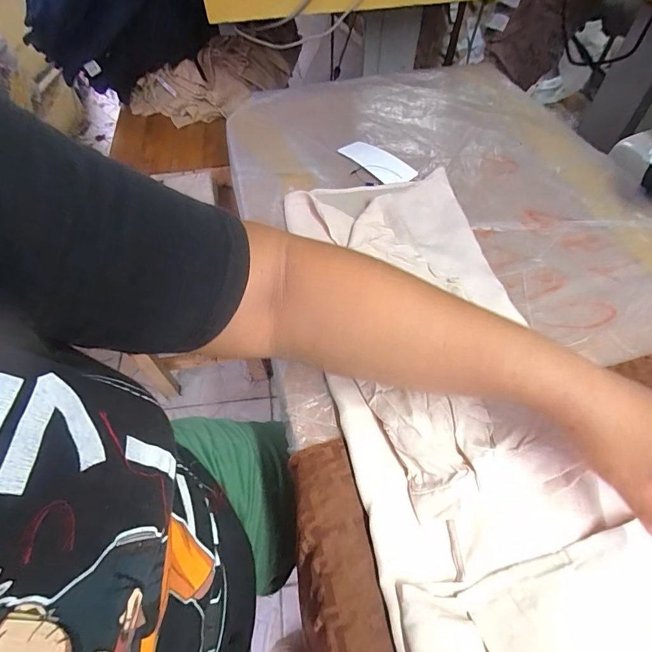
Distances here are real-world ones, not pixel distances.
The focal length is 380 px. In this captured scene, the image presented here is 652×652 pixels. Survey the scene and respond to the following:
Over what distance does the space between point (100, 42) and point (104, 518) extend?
1062 millimetres

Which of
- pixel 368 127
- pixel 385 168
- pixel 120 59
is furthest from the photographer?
pixel 120 59

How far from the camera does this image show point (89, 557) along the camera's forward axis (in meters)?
0.156

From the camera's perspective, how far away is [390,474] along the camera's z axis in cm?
29.8

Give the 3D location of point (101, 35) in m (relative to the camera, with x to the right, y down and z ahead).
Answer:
(-0.485, -0.628, 0.824)

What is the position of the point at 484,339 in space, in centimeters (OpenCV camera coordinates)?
(9.3, 0.8, 22.2)

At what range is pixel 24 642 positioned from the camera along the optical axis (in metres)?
0.137

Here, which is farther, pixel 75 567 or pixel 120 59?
pixel 120 59

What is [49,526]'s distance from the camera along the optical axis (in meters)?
0.136

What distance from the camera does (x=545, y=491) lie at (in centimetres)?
26.9

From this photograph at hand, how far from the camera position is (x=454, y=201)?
0.480m

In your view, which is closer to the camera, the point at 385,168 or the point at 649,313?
the point at 649,313

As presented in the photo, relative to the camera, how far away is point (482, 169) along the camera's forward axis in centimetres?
52.2

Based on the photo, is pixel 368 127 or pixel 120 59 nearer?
pixel 368 127

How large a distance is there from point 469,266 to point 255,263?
282 millimetres

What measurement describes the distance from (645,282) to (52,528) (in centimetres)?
52.3

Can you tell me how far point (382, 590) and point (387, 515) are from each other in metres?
0.045

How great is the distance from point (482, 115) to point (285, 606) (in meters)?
0.993

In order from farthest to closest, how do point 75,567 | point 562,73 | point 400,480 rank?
point 562,73, point 400,480, point 75,567

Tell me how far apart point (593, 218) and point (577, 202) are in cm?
2.9

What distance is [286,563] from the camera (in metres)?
0.457

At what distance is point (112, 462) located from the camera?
16.8 cm

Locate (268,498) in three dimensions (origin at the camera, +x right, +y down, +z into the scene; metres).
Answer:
(-0.064, 0.192, 0.423)
